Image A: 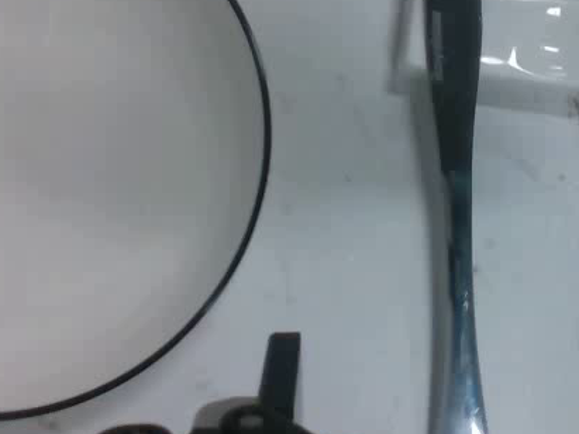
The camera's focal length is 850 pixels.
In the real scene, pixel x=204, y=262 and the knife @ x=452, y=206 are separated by 8.7 centimetres, point to point.
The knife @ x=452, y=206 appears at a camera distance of 28.9 centimetres.
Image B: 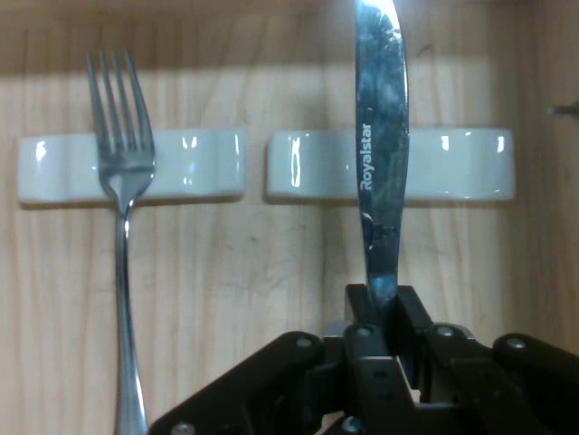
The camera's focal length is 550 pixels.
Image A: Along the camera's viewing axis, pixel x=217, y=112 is 29.5 centimetres out.
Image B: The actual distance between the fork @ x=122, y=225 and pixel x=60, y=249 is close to 3.5 centimetres.
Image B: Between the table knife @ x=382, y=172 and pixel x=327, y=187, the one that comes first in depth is the table knife @ x=382, y=172.
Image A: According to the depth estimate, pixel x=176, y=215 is 29.4 centimetres from the camera.
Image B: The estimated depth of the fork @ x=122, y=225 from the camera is 27.2 centimetres.
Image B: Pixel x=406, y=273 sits 26.1 centimetres from the camera.
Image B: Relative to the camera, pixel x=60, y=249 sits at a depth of 27.7 centimetres.
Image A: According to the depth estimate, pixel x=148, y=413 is 29.3 centimetres from the camera.
